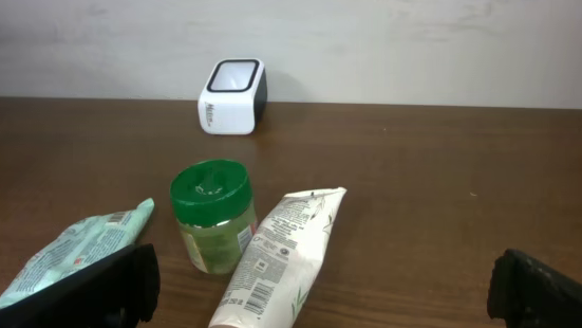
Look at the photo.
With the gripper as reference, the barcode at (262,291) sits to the left.
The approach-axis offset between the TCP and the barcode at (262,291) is 102 millimetres.
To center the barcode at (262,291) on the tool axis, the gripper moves 40 millimetres left and 124 millimetres down.
